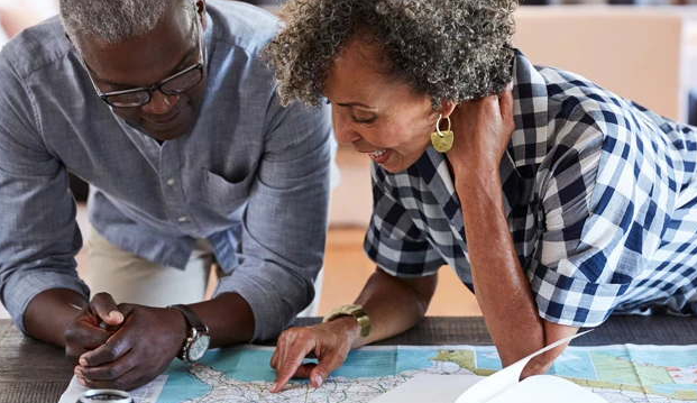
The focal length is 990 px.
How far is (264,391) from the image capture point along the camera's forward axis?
136 centimetres

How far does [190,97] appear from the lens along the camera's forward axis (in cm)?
154

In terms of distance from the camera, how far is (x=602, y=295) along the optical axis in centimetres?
131

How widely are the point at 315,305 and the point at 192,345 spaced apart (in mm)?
922

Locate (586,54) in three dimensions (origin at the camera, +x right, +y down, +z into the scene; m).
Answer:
(0.83, -0.51, 3.45)

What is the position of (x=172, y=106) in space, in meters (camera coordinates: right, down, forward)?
(-0.27, -0.14, 1.50)

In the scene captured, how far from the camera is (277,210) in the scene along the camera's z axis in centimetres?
167

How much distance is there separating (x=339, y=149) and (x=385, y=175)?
231 cm

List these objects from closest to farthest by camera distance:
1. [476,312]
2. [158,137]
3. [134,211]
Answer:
[158,137], [134,211], [476,312]

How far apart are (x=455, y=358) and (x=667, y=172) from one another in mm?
409

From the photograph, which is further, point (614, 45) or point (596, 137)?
point (614, 45)

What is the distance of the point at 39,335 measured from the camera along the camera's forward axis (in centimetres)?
156

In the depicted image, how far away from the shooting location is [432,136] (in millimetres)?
1352

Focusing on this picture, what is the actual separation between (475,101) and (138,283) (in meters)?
0.98

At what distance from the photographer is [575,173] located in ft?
4.24

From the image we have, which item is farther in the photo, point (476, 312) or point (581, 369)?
point (476, 312)

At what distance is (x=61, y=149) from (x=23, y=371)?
16.4 inches

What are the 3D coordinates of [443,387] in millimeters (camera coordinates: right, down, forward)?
(128, 249, 1324)

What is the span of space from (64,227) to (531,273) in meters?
0.84

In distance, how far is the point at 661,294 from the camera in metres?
1.59

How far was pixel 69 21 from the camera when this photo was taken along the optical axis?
144 centimetres

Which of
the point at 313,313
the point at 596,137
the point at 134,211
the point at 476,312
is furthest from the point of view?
the point at 476,312
